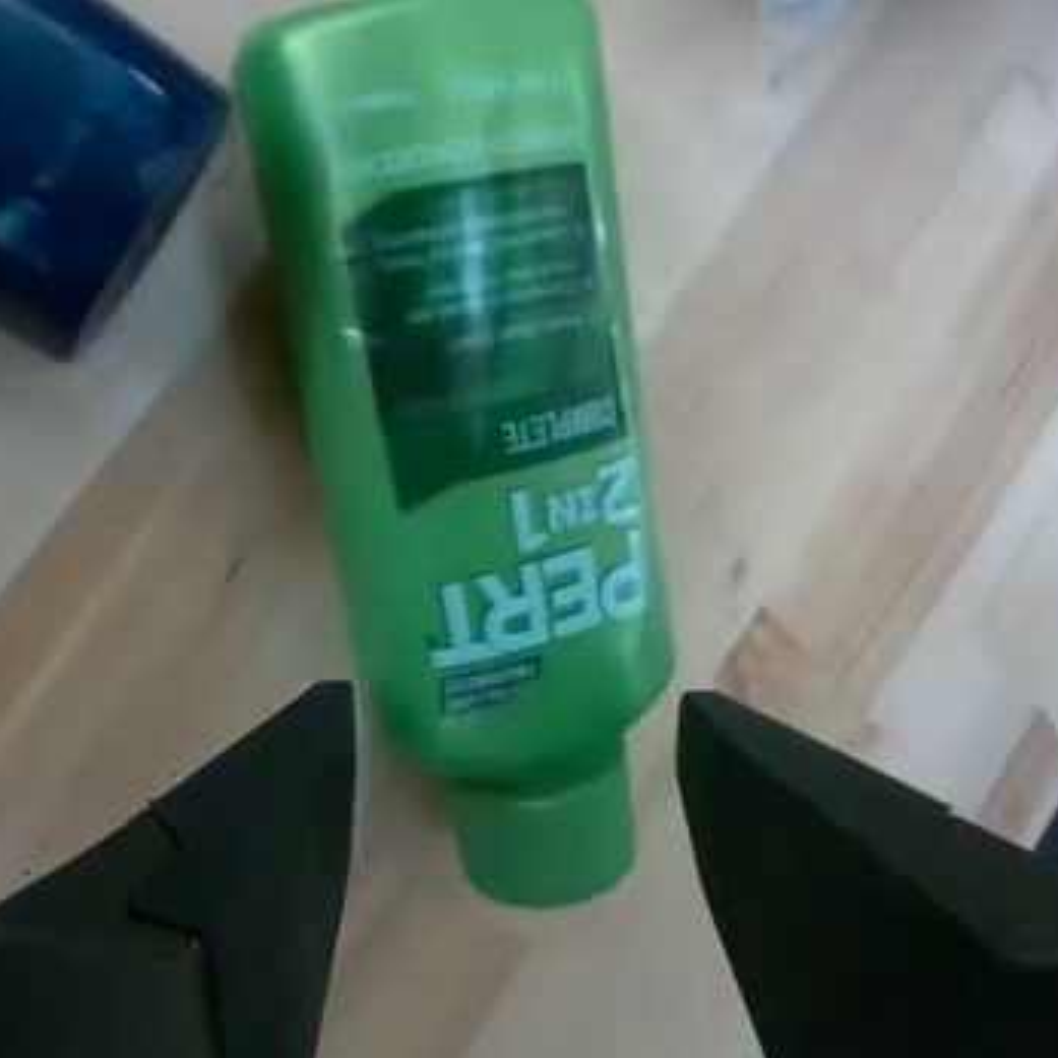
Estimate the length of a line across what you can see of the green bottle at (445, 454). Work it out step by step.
Physical size ≈ 3.5 cm
Endpoints: (315, 471), (642, 430)
Apparent size = sqrt((642 - 315)^2 + (471 - 430)^2) = 330 px
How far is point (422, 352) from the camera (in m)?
0.094
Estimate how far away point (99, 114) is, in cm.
7.8
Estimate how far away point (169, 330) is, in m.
0.106
